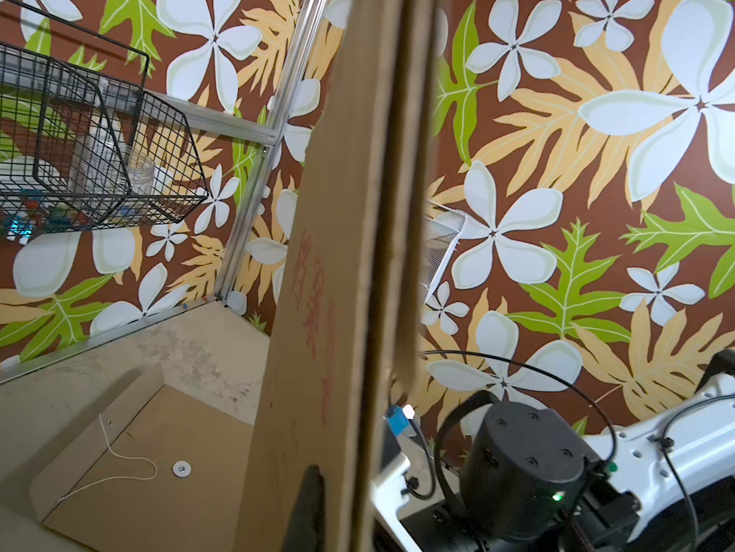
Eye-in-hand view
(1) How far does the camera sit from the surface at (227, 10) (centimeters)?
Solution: 56 centimeters
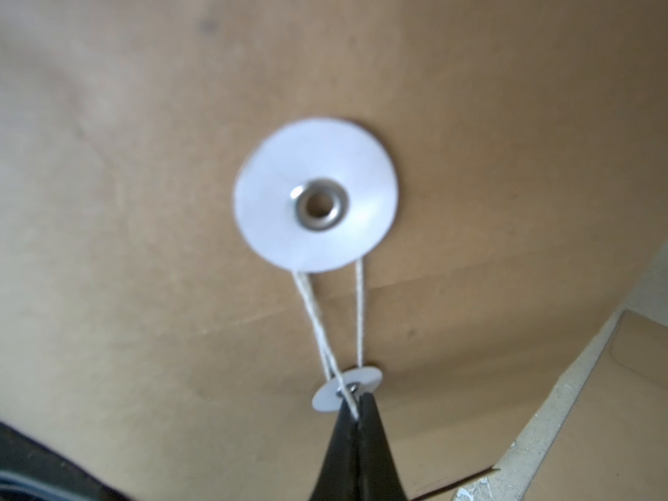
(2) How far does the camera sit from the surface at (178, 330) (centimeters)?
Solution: 6 centimeters
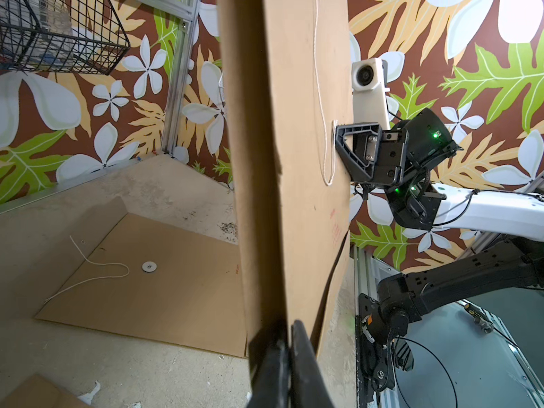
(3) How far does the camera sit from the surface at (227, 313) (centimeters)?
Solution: 45 centimeters
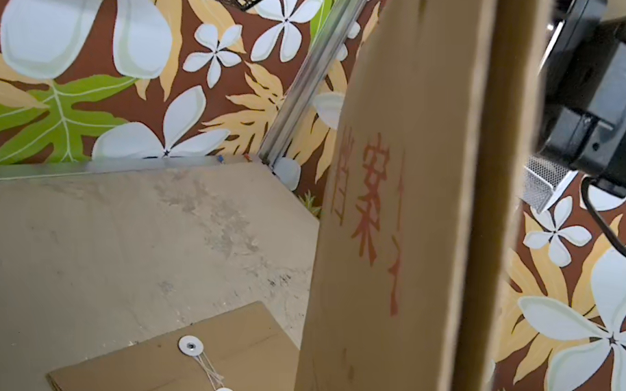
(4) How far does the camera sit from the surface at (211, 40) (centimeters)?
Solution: 70 centimeters
